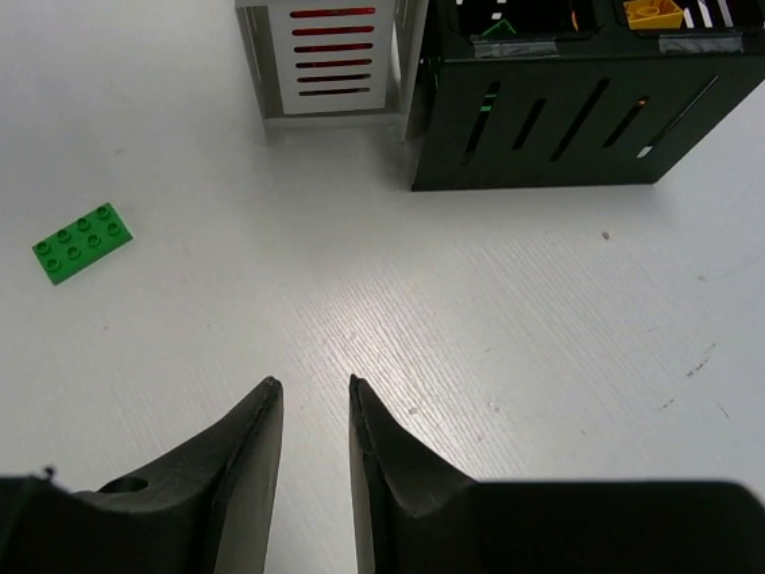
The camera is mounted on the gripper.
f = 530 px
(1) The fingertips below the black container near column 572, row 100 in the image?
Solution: Yes.
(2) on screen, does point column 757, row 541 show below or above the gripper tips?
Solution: Below.
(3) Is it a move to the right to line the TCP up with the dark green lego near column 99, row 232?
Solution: No.
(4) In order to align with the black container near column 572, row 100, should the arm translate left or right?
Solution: Right.
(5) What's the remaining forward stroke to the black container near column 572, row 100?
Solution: About 0.220 m.
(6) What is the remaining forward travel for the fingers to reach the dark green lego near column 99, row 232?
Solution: About 0.214 m.
